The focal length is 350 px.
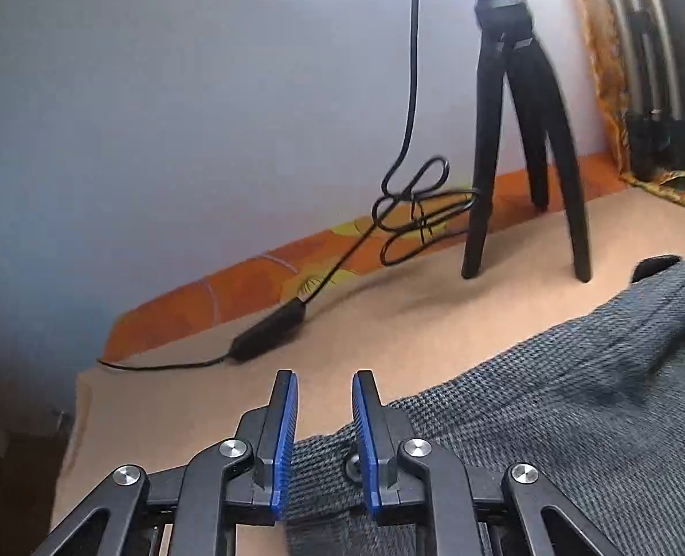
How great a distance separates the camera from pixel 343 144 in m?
0.278

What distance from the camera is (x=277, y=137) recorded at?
10.62 inches

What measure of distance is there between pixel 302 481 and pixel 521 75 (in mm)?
231

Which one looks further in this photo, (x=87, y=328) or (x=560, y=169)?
(x=87, y=328)

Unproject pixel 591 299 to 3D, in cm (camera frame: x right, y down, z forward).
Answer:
(16.1, 1.3, 18.6)

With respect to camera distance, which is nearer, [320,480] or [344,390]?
[320,480]

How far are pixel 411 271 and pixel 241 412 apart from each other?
15.9cm

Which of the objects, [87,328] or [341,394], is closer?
[341,394]

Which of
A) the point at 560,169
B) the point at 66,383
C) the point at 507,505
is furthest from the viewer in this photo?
the point at 66,383

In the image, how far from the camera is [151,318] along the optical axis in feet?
1.145

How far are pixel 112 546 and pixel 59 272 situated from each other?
1.433ft

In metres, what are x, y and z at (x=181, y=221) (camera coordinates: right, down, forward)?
(-0.156, -0.056, 0.315)

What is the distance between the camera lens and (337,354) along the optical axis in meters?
0.230

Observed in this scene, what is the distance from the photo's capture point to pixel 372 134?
27.3cm

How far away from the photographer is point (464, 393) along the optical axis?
0.465 ft

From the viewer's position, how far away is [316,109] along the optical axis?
256mm

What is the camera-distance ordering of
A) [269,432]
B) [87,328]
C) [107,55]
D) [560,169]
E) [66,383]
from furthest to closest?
[66,383], [87,328], [107,55], [560,169], [269,432]

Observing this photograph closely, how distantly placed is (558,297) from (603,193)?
135mm

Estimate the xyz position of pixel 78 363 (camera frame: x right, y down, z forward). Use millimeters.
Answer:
(-449, 144, 463)

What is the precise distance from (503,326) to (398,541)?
0.139 metres

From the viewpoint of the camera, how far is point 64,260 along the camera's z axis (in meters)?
0.329

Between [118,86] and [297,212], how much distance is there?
0.664ft

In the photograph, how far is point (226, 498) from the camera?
0.063m
